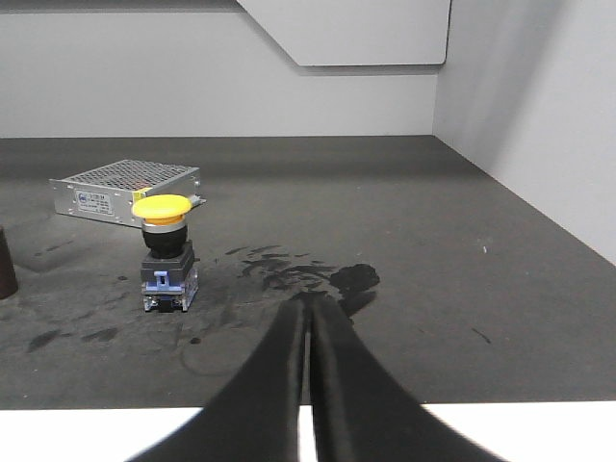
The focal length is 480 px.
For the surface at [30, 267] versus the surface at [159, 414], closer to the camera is the surface at [159, 414].
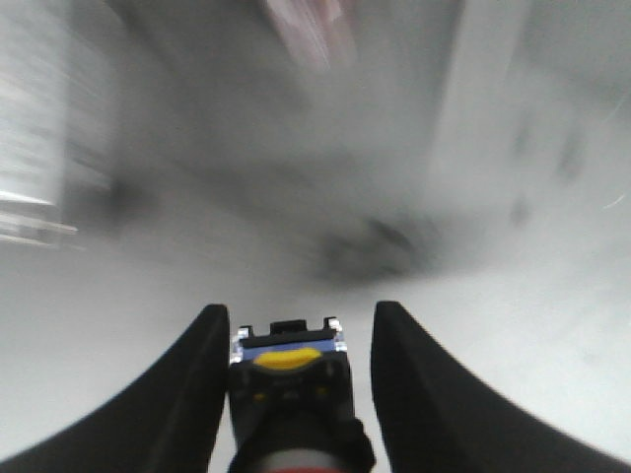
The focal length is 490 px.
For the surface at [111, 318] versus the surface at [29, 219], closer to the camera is the surface at [29, 219].
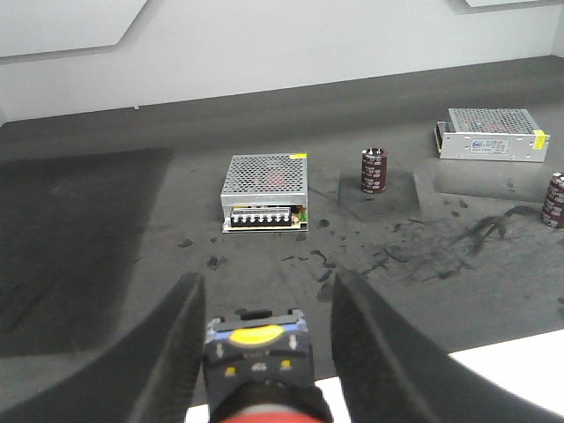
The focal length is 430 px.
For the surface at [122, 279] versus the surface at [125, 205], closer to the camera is the surface at [122, 279].
